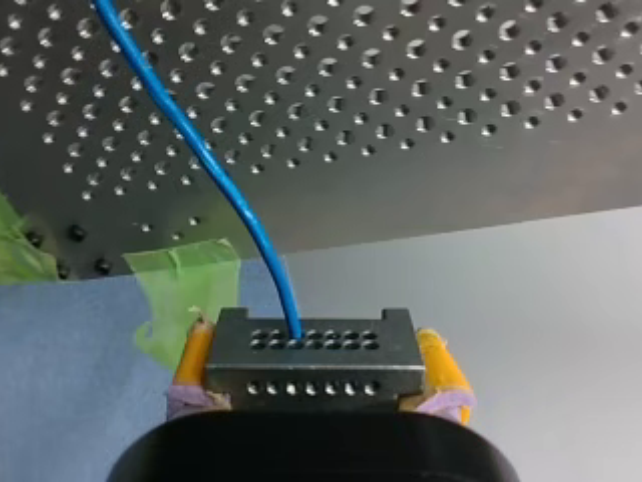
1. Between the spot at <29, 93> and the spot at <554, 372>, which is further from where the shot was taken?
the spot at <554, 372>
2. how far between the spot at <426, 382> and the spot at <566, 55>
around 21.2 centimeters
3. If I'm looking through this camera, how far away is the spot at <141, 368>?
around 55.5 centimeters
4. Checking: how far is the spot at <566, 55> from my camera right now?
around 27.5 centimeters
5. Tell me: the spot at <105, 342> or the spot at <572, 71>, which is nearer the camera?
the spot at <572, 71>
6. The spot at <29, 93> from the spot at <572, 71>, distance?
around 25.7 centimeters
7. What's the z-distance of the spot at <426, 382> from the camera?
around 11.6 centimeters
